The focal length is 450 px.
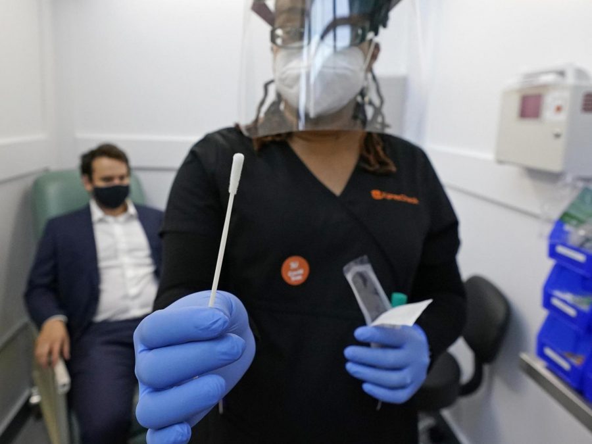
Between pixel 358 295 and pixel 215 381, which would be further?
pixel 358 295

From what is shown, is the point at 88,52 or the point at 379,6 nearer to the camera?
the point at 379,6

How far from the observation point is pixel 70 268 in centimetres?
157

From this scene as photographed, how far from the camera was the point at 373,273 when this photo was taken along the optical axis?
28.1 inches

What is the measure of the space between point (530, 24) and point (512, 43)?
0.09m

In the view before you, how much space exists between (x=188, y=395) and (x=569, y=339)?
861 millimetres

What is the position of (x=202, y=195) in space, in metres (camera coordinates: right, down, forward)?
(-0.14, -0.04, 0.66)

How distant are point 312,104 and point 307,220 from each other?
0.58 ft

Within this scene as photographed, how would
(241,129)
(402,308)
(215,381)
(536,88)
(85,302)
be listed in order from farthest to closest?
(85,302) → (536,88) → (241,129) → (402,308) → (215,381)

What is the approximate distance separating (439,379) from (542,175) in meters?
0.66

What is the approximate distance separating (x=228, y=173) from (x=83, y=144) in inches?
69.0

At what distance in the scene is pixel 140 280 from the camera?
1617mm

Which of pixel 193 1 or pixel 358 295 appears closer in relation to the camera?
pixel 358 295

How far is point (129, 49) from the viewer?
207 cm

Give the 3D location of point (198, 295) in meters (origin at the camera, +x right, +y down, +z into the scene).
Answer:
(-0.11, 0.08, 0.50)

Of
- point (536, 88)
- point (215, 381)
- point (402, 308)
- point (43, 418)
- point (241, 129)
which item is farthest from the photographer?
point (43, 418)

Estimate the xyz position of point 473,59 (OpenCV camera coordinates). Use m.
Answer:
(0.64, -0.59, 1.62)

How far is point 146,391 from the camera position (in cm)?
46

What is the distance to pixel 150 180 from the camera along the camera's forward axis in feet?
7.19

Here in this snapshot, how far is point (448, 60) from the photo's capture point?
181 centimetres

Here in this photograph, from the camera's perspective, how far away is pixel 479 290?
1.43 metres

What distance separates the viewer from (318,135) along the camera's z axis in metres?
0.76

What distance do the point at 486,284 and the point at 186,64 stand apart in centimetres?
161
